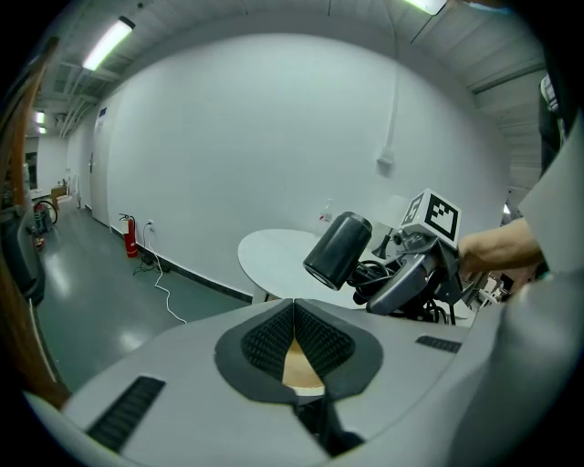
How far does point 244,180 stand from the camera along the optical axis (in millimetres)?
814

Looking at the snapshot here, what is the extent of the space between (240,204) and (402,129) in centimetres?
118.0

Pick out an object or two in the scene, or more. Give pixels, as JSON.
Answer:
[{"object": "dryer", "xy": [338, 252]}]

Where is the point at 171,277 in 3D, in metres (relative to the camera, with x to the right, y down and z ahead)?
(-1.169, 0.433, 1.057)

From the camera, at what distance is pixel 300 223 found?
2.825ft

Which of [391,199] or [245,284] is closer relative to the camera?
[391,199]

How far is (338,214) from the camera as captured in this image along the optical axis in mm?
821

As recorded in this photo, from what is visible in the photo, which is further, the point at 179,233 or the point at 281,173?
the point at 179,233

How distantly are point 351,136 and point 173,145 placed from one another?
50.64 inches

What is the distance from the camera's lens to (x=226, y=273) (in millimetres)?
1046

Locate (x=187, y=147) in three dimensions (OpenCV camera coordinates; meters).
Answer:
(-0.764, -0.635, 0.774)

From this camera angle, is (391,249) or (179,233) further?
(179,233)

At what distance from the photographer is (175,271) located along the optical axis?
113.5cm

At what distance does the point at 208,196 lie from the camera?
868 millimetres

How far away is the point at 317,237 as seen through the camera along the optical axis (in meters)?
0.806

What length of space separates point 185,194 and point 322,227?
3.362ft

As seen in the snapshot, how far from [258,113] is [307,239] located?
828 millimetres

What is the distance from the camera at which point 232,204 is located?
869mm
